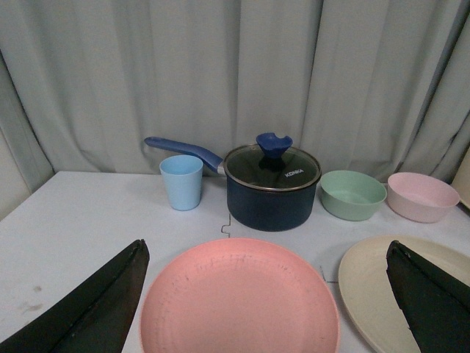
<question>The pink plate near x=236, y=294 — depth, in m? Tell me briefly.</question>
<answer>Measured from the camera, the pink plate near x=236, y=294 is 0.388 m away.</answer>
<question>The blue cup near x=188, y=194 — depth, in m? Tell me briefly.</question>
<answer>Measured from the camera, the blue cup near x=188, y=194 is 0.530 m away.</answer>
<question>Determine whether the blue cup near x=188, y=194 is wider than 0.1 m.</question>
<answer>No.</answer>
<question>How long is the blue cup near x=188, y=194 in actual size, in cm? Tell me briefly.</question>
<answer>The span of the blue cup near x=188, y=194 along its longest direction is 10.2 cm.</answer>
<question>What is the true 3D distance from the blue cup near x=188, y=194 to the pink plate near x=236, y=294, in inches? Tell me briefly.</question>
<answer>The blue cup near x=188, y=194 and the pink plate near x=236, y=294 are 8.2 in apart.</answer>
